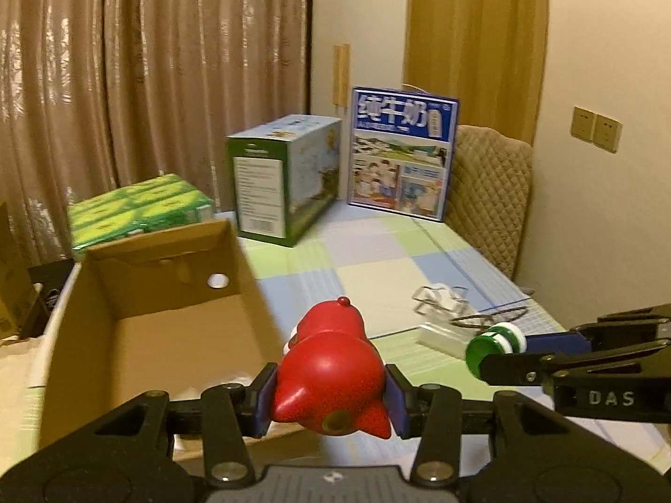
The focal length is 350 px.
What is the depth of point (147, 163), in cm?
131.2
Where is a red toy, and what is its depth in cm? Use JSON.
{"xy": [330, 377], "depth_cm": 12.3}
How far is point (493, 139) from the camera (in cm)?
81.9
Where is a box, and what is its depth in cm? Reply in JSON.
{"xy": [154, 334], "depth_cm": 44.1}
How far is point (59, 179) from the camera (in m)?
1.185
